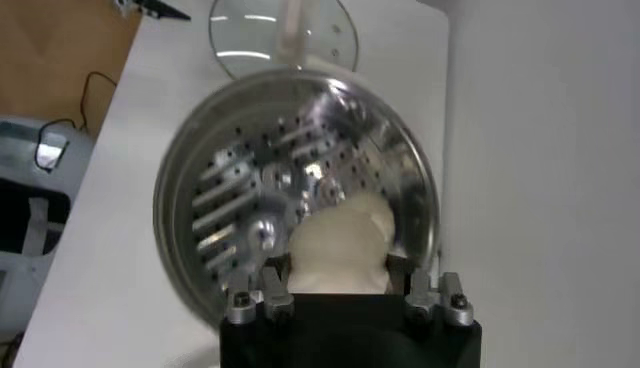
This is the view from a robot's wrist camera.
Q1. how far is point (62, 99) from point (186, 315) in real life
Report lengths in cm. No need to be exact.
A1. Close to 112 cm.

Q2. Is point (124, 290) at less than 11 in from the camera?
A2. No

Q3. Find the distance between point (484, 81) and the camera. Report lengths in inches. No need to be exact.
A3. About 24 in.

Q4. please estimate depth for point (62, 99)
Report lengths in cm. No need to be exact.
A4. That's 115 cm.

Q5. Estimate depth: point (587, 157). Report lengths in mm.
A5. It's roughly 386 mm from the lens.

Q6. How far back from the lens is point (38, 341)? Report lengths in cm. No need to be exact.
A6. Around 42 cm.

